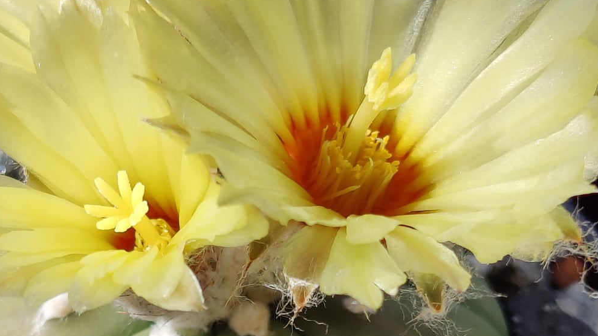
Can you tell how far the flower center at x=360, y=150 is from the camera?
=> 0.128 m
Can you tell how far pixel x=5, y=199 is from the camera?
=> 0.117 m
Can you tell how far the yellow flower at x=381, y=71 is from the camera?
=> 0.122 m
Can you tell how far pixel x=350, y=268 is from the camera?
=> 0.109 m
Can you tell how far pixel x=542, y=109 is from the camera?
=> 0.120 m
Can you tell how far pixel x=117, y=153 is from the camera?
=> 0.123 m
